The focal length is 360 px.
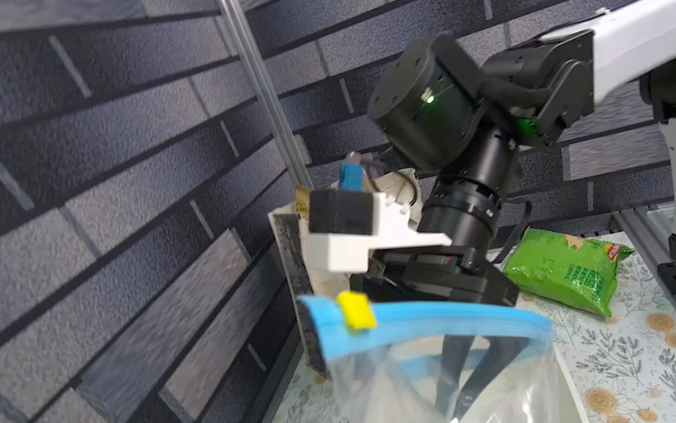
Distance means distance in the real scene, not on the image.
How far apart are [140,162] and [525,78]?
559mm

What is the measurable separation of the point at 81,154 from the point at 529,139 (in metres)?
0.549

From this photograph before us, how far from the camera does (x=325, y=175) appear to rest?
0.976 metres

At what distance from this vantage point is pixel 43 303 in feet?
1.482

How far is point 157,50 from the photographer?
694 millimetres

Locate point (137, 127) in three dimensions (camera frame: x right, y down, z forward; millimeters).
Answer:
(-304, -117, 622)

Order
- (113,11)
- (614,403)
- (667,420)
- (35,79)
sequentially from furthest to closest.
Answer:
(113,11)
(35,79)
(614,403)
(667,420)

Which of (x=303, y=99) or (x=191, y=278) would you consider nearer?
(x=191, y=278)

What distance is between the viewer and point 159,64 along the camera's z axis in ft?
2.263

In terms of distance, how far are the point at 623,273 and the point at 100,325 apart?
33.78 inches

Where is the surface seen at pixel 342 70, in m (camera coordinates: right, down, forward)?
(0.018, -0.288, 0.853)

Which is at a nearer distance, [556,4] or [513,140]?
[513,140]

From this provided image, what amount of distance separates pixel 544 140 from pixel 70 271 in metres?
0.541

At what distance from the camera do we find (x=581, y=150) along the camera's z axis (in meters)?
0.755

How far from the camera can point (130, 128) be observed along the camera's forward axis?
0.610 m

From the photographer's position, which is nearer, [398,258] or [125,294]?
[398,258]

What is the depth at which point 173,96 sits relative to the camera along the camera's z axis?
0.701 meters

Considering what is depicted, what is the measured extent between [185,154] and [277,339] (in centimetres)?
39.7

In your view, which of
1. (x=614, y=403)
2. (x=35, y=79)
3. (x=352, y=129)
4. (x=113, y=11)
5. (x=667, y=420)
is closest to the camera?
(x=667, y=420)

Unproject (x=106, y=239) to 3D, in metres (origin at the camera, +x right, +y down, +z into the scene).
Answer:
(-0.310, 0.039, 0.536)

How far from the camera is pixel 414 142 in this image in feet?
0.822

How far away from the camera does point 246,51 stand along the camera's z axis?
0.894 metres

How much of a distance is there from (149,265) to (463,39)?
68.8cm
